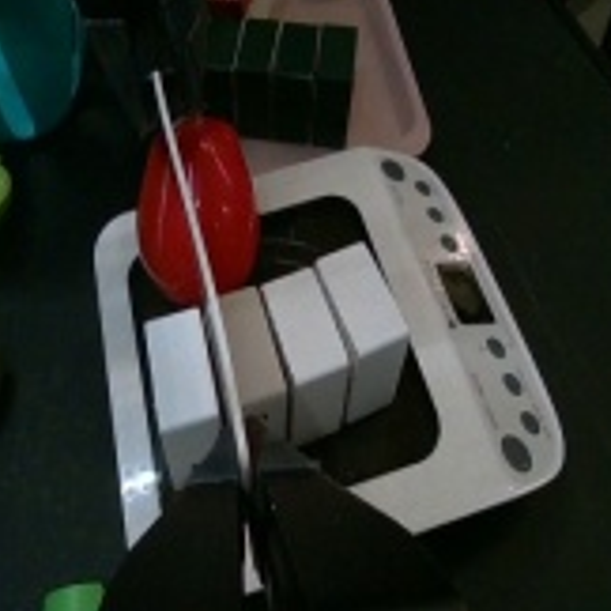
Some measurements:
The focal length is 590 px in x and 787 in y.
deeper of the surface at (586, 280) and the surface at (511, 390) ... The surface at (586, 280).
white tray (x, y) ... (484, 379)
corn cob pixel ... Corn cob not found.
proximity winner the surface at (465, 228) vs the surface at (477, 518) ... The surface at (477, 518).
